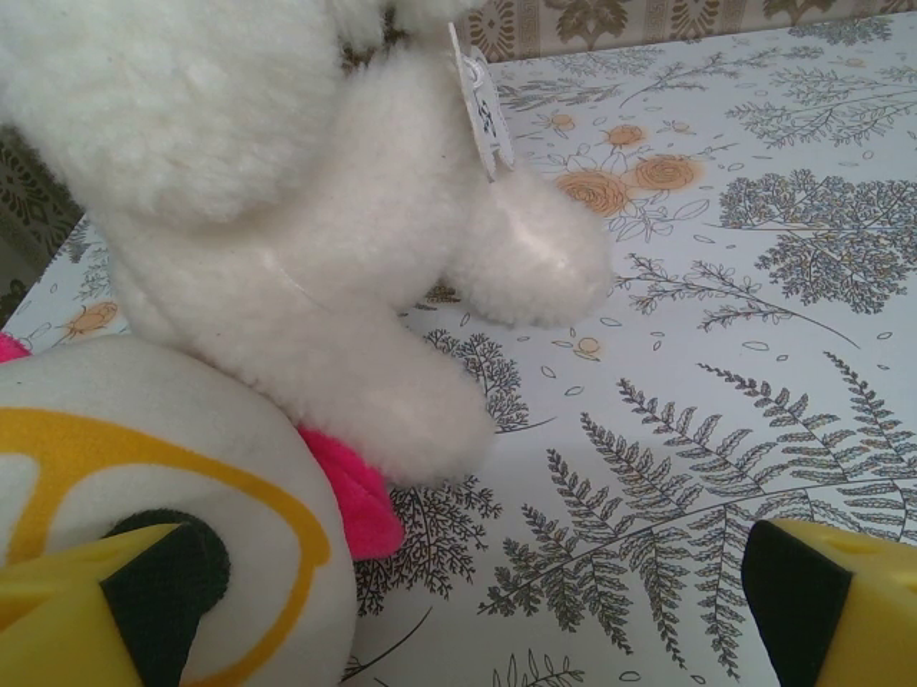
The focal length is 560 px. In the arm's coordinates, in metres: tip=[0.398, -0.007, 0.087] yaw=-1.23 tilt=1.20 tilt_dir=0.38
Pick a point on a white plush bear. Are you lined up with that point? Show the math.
White plush bear: at (287, 186)
Going straight down, the gripper lands at: (504, 656)
Offset right in the picture ~ -0.031 m
Offset up in the picture ~ 0.059 m
Picture right, in the arm's axes = (cos(yaw), sin(yaw)) = (cos(-1.23), sin(-1.23)) = (0.334, -0.942)
Picture up, in the arm's axes = (-sin(yaw), cos(yaw)) = (0.942, 0.334)
Move = offset right * picture right + offset up * picture up = -0.031 * (0.334, -0.942) + 0.059 * (0.942, 0.334) = (0.045, 0.049) m
New position = tip + move = (0.398, -0.007) + (0.045, 0.049) = (0.443, 0.042) m
Distance to move = sqrt(0.045**2 + 0.049**2) = 0.067 m
Lined up (within 0.02 m)? 0.067 >= 0.02, so no
